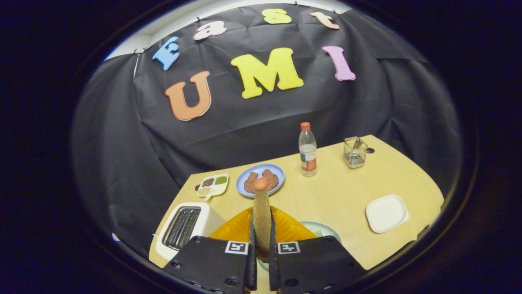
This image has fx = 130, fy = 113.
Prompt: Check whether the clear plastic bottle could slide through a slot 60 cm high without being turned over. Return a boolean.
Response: true

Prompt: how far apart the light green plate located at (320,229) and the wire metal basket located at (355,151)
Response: Straight line: 35.3 cm.

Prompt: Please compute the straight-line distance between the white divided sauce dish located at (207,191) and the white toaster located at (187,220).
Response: Roughly 33.0 cm.

